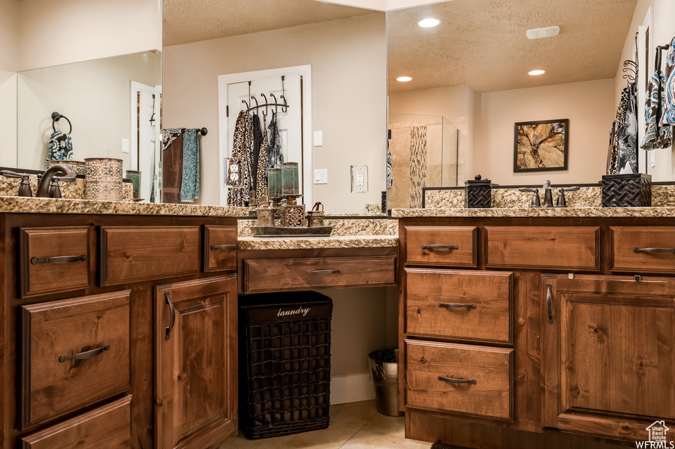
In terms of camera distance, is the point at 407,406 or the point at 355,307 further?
the point at 355,307

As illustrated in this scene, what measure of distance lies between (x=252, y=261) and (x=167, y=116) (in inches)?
35.1

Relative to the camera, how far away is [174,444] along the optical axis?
1.37 m

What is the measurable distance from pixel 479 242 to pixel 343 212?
815 mm

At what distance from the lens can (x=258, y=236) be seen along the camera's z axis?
2045mm

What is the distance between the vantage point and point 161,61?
6.72 feet

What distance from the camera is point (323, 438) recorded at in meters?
1.90

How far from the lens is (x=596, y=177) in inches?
79.0

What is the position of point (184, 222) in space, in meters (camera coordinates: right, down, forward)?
(-0.49, -0.01, 1.42)

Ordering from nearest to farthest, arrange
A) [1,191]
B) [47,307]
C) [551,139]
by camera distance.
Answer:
[47,307] < [1,191] < [551,139]

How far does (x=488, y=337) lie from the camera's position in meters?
1.69

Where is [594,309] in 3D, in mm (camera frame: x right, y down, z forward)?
(905, 300, 1563)

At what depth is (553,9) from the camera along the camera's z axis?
6.89 feet

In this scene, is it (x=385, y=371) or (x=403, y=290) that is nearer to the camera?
(x=403, y=290)

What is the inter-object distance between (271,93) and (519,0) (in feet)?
4.23

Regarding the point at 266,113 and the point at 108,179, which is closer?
the point at 108,179

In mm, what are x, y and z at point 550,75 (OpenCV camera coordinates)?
(1006, -704, 2098)

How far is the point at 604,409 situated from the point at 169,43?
2.35 meters

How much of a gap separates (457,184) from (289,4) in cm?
126

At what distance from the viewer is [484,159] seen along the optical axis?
7.13ft

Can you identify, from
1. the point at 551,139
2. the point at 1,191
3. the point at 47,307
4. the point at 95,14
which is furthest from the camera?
the point at 551,139

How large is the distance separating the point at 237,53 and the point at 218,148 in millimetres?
500

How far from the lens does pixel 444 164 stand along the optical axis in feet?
7.39
